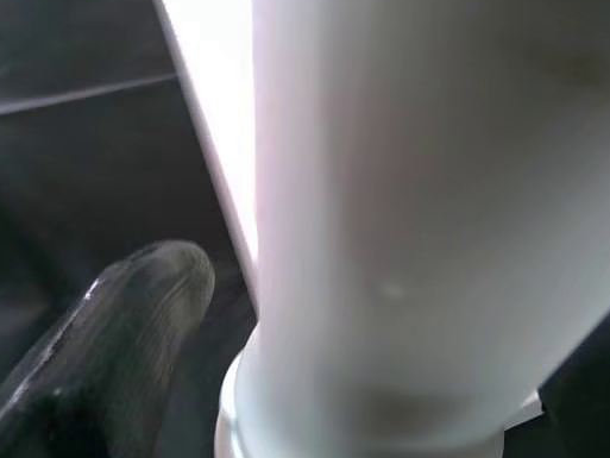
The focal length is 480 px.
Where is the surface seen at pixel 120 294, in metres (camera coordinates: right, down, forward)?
(-0.025, 0.009, 0.067)

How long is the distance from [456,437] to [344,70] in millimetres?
54

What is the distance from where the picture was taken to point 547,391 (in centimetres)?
6.7

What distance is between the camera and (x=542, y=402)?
0.067m

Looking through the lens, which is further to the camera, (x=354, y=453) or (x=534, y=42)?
(x=354, y=453)

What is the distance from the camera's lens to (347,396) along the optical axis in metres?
0.065

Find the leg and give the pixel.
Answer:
(445, 199)

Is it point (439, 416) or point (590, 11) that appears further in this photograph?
point (439, 416)

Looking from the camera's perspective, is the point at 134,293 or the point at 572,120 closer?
the point at 572,120

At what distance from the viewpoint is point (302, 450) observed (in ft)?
0.247

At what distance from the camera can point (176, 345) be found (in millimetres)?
77

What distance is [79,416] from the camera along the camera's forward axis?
0.062 meters

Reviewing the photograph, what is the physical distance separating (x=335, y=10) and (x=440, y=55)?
2.3cm

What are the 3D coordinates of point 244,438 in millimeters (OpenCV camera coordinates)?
(-10, 35, 84)

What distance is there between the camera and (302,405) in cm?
7.1

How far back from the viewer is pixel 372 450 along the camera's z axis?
69 millimetres

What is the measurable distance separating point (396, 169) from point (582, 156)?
1.9 cm
